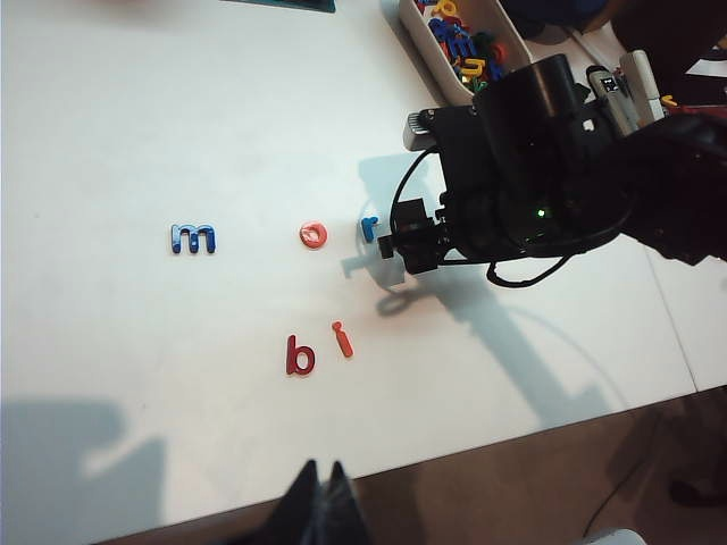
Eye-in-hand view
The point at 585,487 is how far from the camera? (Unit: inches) 54.5
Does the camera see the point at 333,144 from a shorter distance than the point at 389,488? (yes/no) Yes.
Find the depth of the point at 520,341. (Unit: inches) 20.6
